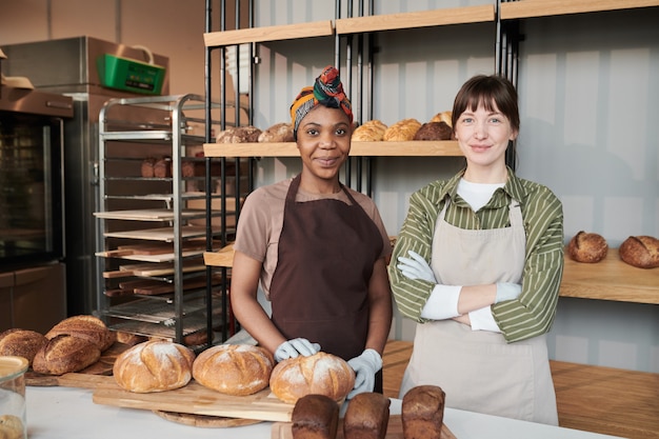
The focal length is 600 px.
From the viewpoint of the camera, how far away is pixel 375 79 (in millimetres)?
2793

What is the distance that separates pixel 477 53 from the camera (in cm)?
259

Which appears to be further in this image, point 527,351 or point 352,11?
point 352,11

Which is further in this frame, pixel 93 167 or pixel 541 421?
pixel 93 167

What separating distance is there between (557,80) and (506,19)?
438 millimetres

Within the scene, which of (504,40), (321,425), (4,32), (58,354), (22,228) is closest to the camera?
(321,425)

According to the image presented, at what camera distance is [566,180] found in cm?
247

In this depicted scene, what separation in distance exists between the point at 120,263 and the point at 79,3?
8.03 ft

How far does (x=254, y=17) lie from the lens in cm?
301

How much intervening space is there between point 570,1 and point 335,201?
116 centimetres

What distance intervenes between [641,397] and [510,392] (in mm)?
986

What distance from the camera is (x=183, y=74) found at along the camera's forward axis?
5344 mm

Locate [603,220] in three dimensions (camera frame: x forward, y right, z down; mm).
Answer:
(2434, 1111, 4)

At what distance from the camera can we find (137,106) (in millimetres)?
3797

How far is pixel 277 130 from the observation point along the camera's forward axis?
251cm

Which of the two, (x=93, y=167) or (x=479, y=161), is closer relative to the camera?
(x=479, y=161)

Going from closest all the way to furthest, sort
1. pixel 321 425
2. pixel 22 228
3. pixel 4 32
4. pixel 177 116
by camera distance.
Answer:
pixel 321 425, pixel 177 116, pixel 22 228, pixel 4 32

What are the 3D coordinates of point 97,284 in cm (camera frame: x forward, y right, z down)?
(363, -140, 39)

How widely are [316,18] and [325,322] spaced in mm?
1857

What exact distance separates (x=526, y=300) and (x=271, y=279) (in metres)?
0.63

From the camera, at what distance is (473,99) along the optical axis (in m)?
1.46

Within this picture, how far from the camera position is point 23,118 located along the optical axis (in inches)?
135

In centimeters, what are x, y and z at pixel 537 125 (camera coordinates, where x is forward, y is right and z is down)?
(250, 86, -39)
